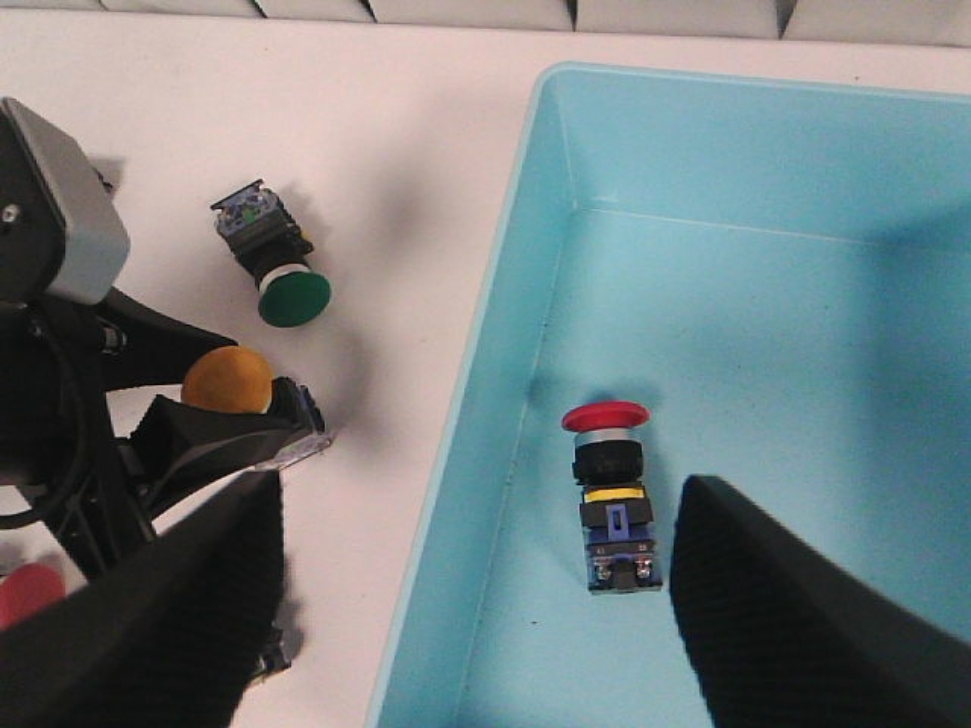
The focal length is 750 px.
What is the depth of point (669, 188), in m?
0.369
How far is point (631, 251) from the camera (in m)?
0.389
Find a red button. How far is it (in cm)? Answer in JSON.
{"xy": [598, 416], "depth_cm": 32.8}
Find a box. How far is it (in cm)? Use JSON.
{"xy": [733, 254], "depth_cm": 38.0}
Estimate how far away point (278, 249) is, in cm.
39.5
